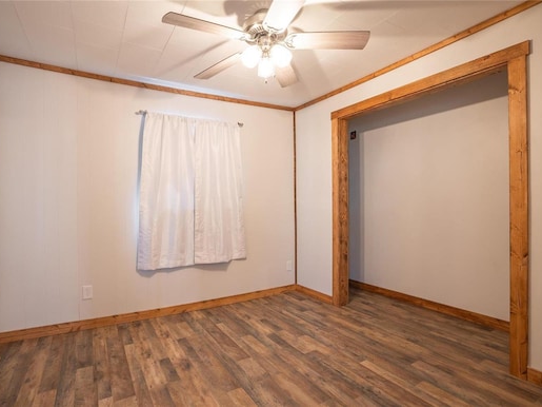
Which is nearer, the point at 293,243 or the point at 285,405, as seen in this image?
the point at 285,405

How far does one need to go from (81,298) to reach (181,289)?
3.07 feet

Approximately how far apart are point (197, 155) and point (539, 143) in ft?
9.04

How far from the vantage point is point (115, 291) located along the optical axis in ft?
9.06

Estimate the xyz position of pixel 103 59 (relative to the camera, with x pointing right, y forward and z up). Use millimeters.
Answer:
(-1426, 2402, 1219)

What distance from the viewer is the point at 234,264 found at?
11.4 feet

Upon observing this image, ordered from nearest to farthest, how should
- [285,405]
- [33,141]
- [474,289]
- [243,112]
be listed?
1. [285,405]
2. [33,141]
3. [474,289]
4. [243,112]

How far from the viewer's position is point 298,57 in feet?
8.19

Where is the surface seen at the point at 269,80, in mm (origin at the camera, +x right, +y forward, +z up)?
(-21, 2977, 1244)

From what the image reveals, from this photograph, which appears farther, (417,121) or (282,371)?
(417,121)

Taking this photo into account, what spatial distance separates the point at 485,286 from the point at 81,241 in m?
3.83

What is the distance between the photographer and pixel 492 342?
99.6 inches

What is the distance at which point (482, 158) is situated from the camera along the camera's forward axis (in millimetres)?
2963

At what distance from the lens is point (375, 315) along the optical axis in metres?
3.09

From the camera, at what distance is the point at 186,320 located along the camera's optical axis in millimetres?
2913

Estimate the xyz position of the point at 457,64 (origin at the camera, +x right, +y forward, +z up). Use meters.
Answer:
(1.39, 2.29, 1.04)

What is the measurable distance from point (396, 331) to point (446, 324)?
1.91 ft

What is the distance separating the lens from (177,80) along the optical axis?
2.89m

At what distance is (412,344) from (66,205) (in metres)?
3.21

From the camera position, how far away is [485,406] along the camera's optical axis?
1.73 m

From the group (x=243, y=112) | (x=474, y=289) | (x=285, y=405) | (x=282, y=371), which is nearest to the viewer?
(x=285, y=405)

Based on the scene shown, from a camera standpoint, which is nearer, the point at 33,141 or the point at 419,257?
the point at 33,141

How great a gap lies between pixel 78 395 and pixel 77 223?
1.46m
